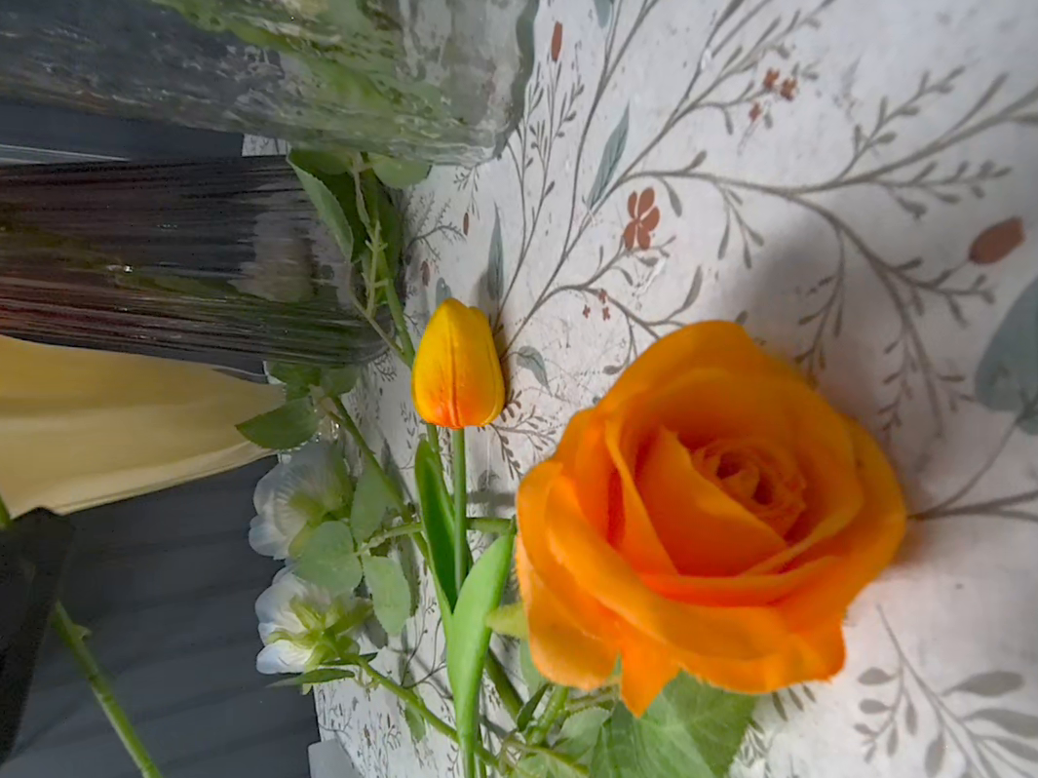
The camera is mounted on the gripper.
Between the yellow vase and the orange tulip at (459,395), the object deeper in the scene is the yellow vase.
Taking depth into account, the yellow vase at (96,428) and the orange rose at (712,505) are 18 in apart.
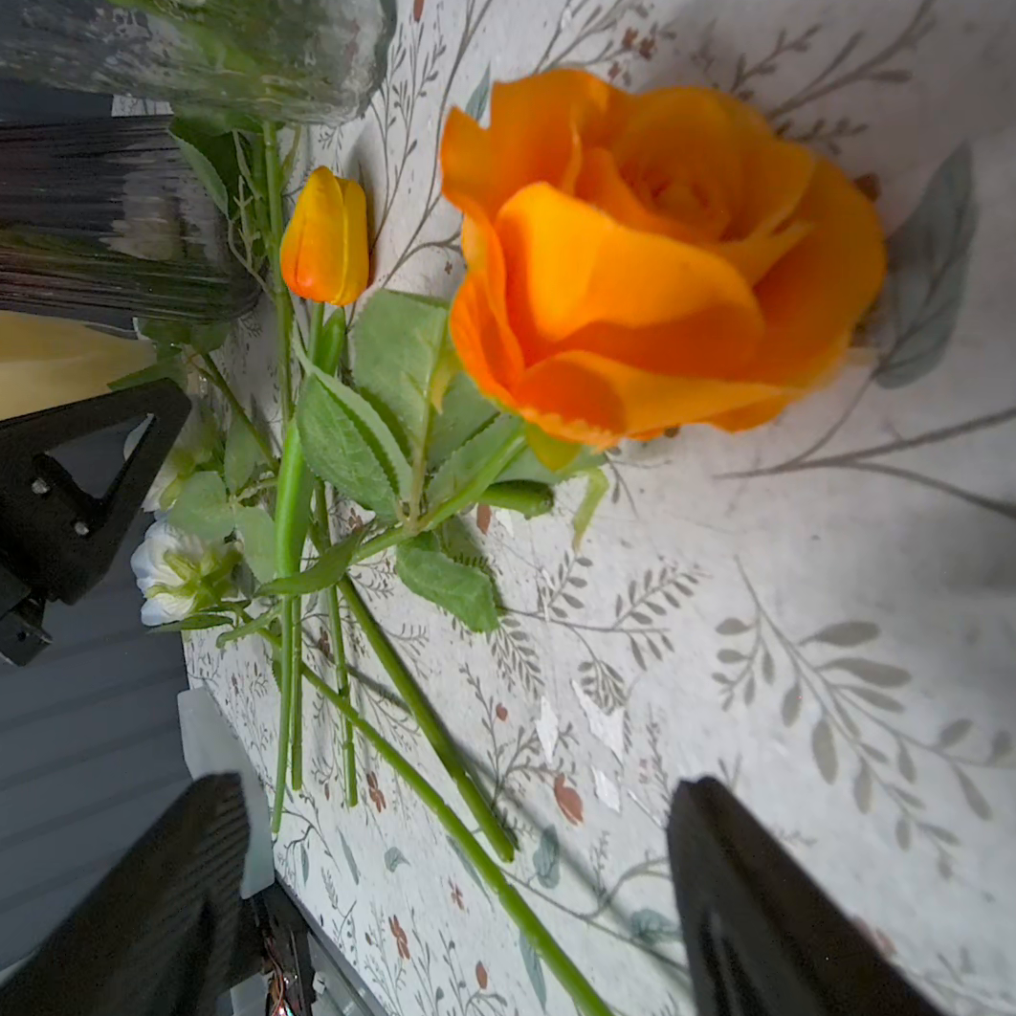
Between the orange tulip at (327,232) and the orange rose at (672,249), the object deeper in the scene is the orange tulip.
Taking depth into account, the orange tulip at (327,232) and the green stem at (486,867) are 8 in apart.
